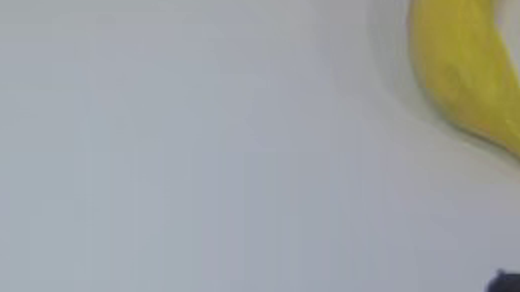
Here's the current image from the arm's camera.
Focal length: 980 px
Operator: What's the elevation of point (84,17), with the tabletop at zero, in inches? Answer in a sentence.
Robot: Point (84,17) is 0.0 in above the tabletop.
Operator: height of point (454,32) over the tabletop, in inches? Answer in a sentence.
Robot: Measured up from the tabletop, point (454,32) is at 1.5 in.
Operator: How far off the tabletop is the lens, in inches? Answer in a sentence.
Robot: The camera is 13.7 in above the tabletop.
